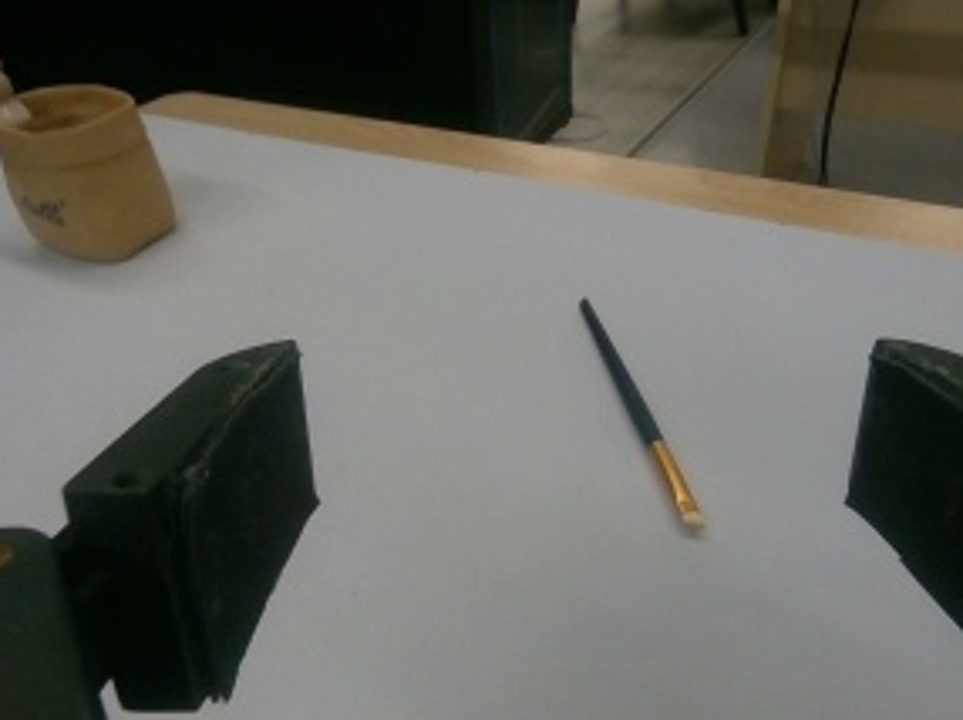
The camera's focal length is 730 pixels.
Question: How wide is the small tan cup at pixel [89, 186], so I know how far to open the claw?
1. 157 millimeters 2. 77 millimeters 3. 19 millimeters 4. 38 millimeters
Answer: 2

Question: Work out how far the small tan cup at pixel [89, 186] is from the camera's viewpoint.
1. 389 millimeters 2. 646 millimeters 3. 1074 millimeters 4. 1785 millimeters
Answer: 1

